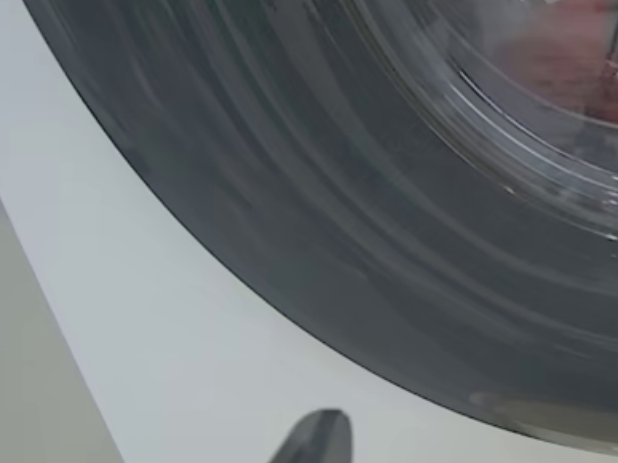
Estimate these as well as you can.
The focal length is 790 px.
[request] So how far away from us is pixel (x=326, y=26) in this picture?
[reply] 10.6 in
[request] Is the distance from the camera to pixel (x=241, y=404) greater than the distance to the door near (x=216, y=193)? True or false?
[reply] True
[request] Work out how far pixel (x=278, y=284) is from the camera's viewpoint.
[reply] 11.7 in
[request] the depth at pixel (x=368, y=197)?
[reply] 11.0 in
